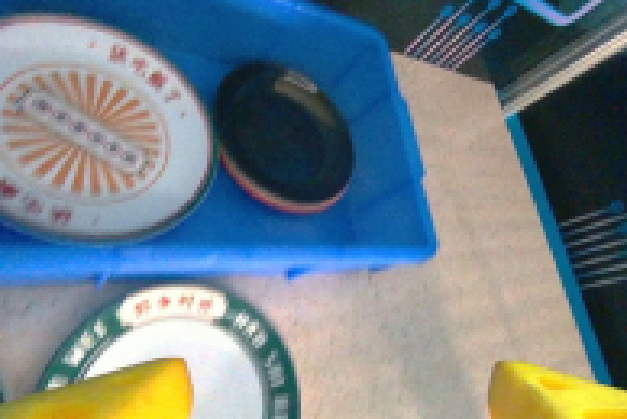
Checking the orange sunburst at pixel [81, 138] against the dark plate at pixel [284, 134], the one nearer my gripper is the orange sunburst.
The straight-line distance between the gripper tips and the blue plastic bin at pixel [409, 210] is 0.297 meters.
